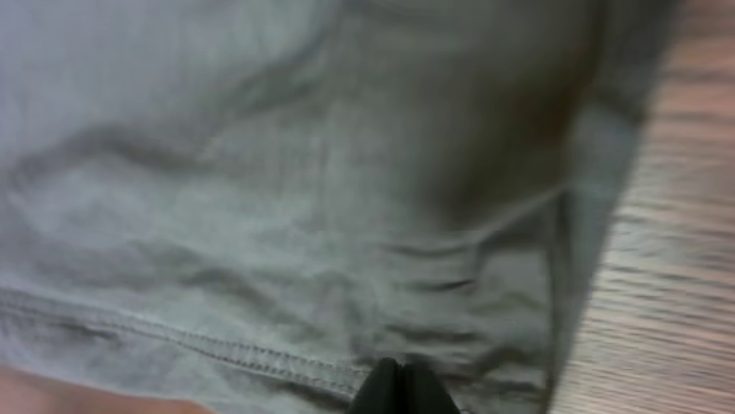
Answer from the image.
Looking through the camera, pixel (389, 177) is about 0.14 metres away.
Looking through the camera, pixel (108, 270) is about 0.23 metres away.
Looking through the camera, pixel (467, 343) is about 0.16 metres away.
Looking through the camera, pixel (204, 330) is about 0.22 metres away.
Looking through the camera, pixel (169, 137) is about 0.17 metres away.
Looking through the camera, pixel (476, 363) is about 0.17 metres away.
